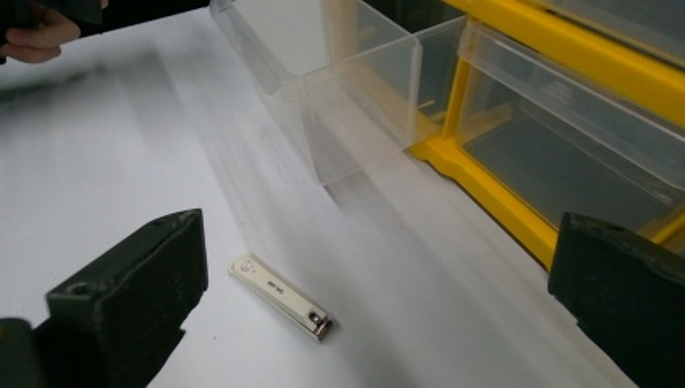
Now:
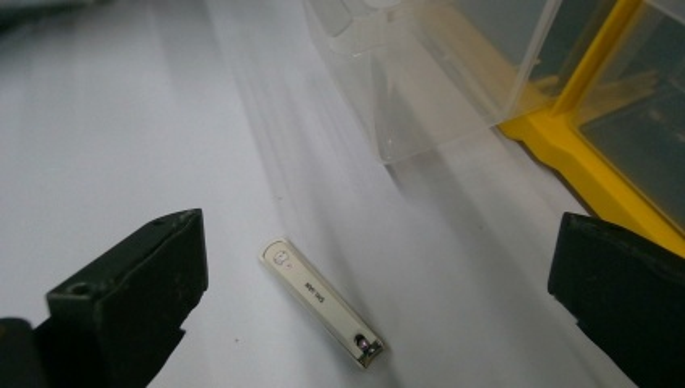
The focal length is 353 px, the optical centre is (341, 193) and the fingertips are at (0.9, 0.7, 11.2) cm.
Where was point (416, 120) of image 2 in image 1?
[340, 148]
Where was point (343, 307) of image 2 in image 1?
[298, 295]
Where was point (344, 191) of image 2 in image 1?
[295, 213]
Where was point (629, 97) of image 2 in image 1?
[495, 122]
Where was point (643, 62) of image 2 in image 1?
[498, 95]
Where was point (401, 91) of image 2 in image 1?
[330, 129]
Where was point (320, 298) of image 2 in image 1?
[280, 290]
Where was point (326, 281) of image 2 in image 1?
[284, 278]
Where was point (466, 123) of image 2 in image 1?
[382, 148]
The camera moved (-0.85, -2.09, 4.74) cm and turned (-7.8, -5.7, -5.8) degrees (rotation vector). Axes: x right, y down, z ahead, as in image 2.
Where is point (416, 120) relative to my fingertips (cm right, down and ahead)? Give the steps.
Match in image 1: (340, 148)
Lens distortion: small
Corrected for the turn = (340, 148) rotated by (7.8, 5.7, 5.8) degrees = (383, 100)
Disparity in x = 383 - 416 = -33 px
Pixels from centre = 383 - 341 = 42 px
Depth = (focal length * move right - pixels from centre * move ahead) / disparity = (353 * (-0.85) - 42 * 4.74) / (-33) = (-300.05 - 199.08) / (-33) = -499.13 / (-33) = 15.1 cm
Right of the camera = (x - centre x) * depth / focal length = (416 - 341) * 15.1 / 353 = 3.2 cm
Down from the camera = (y - centre y) * depth / focal length = (120 - 193) * 15.1 / 353 = -3.1 cm
Offset = (right, down, depth) - fingertips = (3.2, -3.1, 15.1) - (0.9, 0.7, 11.2) = (2.3, -3.8, 3.9) cm
Between the fingers? no
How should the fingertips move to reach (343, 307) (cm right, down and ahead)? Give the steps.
Match in image 1: (298, 295)
Lens distortion: small
Corrected for the turn = (298, 295) rotated by (7.8, 5.7, 5.8) degrees = (327, 241)
Disparity in y = 241 - 307 = -66 px
Pixels from centre = 241 - 193 = 48 px
Depth = (focal length * move down - pixels from centre * move ahead) / disparity = (353 * (-2.09) - 48 * 4.74) / (-66) = (-737.77 - 227.52) / (-66) = -965.29 / (-66) = 14.6 cm
Right of the camera = (x - centre x) * depth / focal length = (343 - 341) * 14.6 / 353 = 0.1 cm
Down from the camera = (y - centre y) * depth / focal length = (307 - 193) * 14.6 / 353 = 4.7 cm
Offset = (right, down, depth) - fingertips = (0.1, 4.7, 14.6) - (0.9, 0.7, 11.2) = (-0.8, 4.0, 3.4) cm
Between the fingers? no
